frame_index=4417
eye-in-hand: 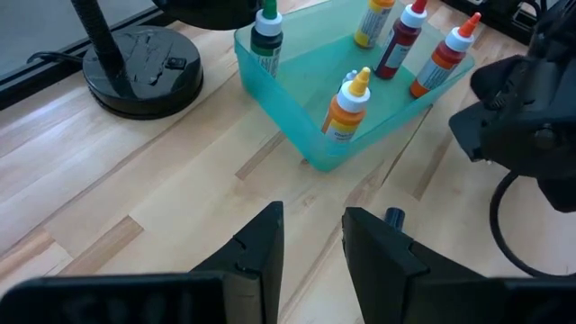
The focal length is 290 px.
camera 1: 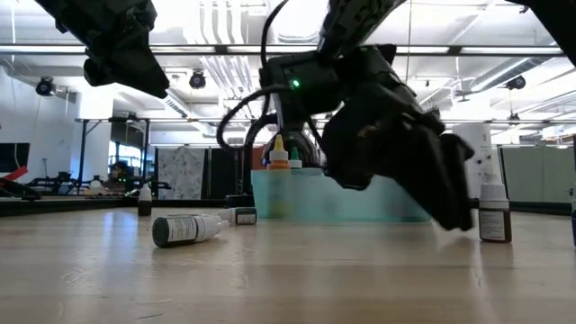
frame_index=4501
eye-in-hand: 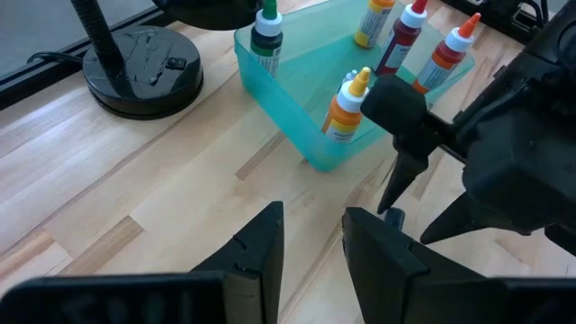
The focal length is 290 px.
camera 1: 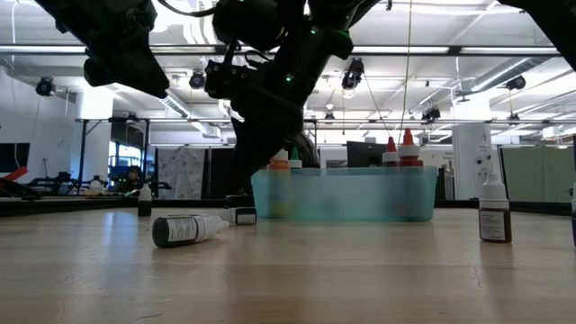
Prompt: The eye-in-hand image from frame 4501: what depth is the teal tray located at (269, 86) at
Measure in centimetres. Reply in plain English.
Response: Looks like 30.8 cm.

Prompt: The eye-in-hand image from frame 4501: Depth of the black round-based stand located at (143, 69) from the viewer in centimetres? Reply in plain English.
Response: It's roughly 32.0 cm from the lens.

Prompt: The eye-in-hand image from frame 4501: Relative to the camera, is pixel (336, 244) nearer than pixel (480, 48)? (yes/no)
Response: yes

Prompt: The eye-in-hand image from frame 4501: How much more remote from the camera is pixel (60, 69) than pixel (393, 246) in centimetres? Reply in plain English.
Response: Pixel (60, 69) is farther by 25.2 cm.

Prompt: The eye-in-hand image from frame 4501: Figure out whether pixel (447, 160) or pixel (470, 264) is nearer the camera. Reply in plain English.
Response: That would be pixel (470, 264).

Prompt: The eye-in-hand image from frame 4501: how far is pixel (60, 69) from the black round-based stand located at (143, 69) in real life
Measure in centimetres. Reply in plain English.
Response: Somewhere around 9.8 cm.

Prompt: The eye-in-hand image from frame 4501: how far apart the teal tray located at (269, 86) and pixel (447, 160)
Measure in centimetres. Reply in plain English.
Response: It's about 23.8 cm.

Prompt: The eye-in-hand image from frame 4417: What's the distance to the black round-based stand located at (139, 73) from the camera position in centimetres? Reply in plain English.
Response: 31.8 cm from the camera.

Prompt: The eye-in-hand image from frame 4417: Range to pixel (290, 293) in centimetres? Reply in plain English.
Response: 25.7 cm or so.

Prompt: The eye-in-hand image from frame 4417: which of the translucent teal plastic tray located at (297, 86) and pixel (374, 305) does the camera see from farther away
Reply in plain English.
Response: The translucent teal plastic tray located at (297, 86) sits farther back.

